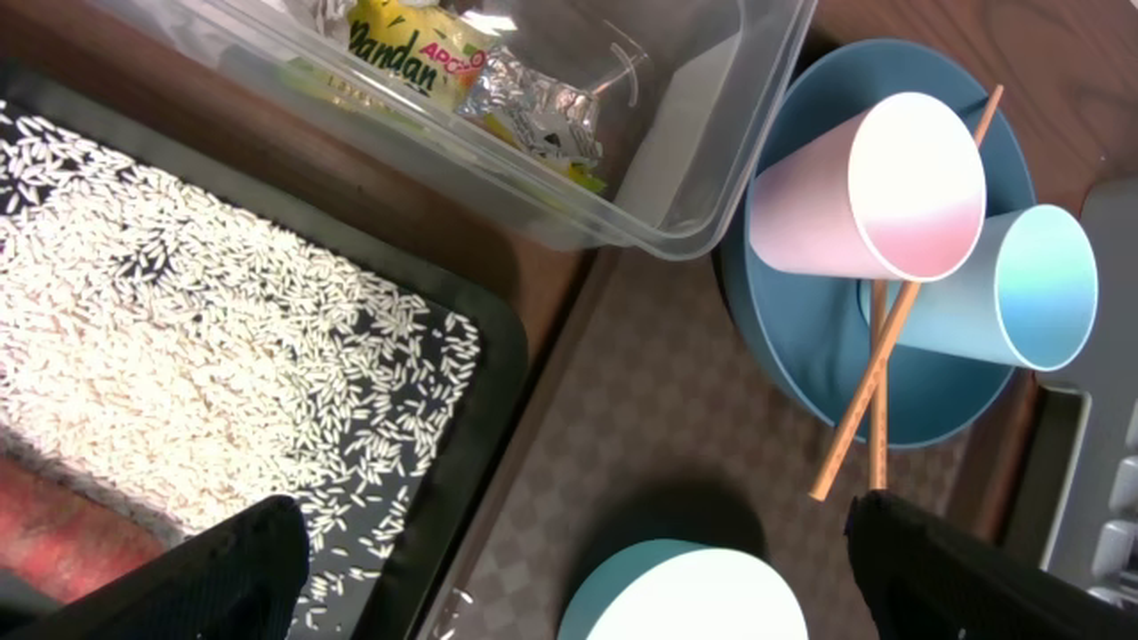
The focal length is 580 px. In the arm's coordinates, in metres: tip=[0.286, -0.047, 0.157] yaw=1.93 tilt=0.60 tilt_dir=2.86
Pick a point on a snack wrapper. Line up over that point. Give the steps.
Snack wrapper: at (416, 41)
Where the gripper would land: (423, 404)
Offset right in the image ≈ -0.007 m
Offset up in the image ≈ 0.149 m
Image right, in the arm's axes = (cos(yaw), sin(yaw)) = (cos(1.93), sin(1.93)) = (-0.352, 0.936)
Image up, in the arm's axes = (-sin(yaw), cos(yaw)) = (-0.936, -0.352)
Move = offset right · image right + offset up · image up = -0.007 · (-0.352, 0.936) + 0.149 · (-0.936, -0.352) = (-0.137, -0.059) m
Target = tip + move = (0.286, -0.047) + (-0.137, -0.059) = (0.149, -0.106) m
Length of the move = √((-0.137)² + (-0.059)²) = 0.149 m
Lined up before the move (within 0.02 m)? 0.149 ≥ 0.02, so no
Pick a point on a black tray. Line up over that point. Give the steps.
Black tray: at (452, 488)
Where the gripper would land: (423, 404)
Offset right in the image ≈ 0.012 m
Offset up in the image ≈ -0.036 m
Image right, in the arm's axes = (cos(yaw), sin(yaw)) = (cos(1.93), sin(1.93)) = (-0.352, 0.936)
Image up, in the arm's axes = (-sin(yaw), cos(yaw)) = (-0.936, -0.352)
Move = offset right · image right + offset up · image up = 0.012 · (-0.352, 0.936) + (-0.036) · (-0.936, -0.352) = (0.029, 0.024) m
Target = tip + move = (0.286, -0.047) + (0.029, 0.024) = (0.315, -0.023) m
Length of the move = √(0.029² + 0.024²) = 0.038 m
Lined up before the move (within 0.02 m)? 0.038 ≥ 0.02, so no
